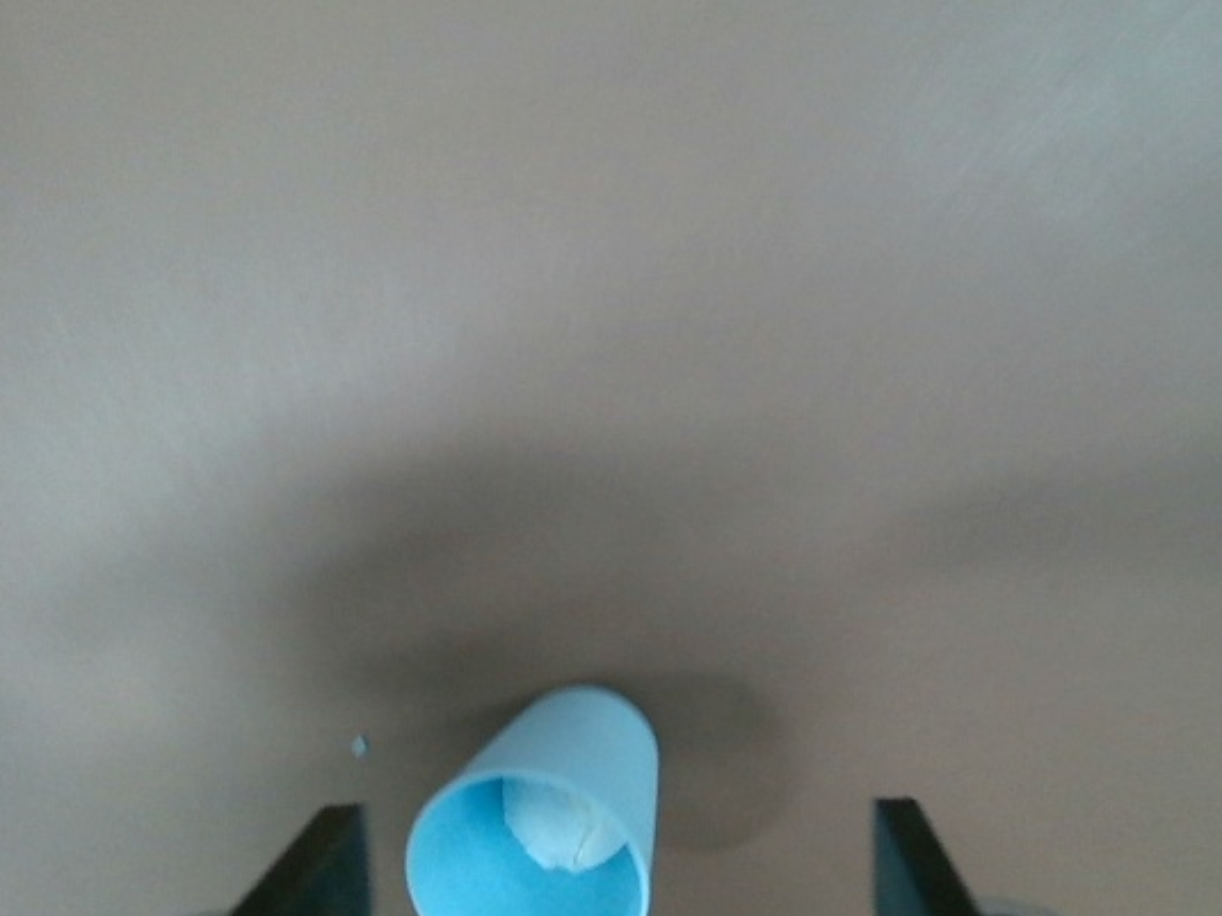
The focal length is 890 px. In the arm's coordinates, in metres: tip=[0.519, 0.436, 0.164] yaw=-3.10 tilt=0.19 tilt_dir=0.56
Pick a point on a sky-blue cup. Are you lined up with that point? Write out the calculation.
Sky-blue cup: pixel (528, 855)
Where the gripper would land: (723, 567)
Offset right in the image ≈ -0.059 m
Offset up in the image ≈ -0.085 m
Image right, in the arm's axes = (cos(yaw), sin(yaw)) = (cos(-3.10), sin(-3.10)) = (-0.999, -0.042)
Image up, in the arm's axes = (-sin(yaw), cos(yaw)) = (0.042, -0.999)
Move = offset right × image right + offset up × image up = -0.059 × (-0.999, -0.042) + (-0.085) × (0.042, -0.999) = (0.055, 0.087) m
Goal = tip + move = (0.519, 0.436) + (0.055, 0.087) = (0.574, 0.523) m
Distance to move = √(0.055² + 0.087²) = 0.103 m
Lined up (within 0.02 m)? 0.103 ≥ 0.02, so no
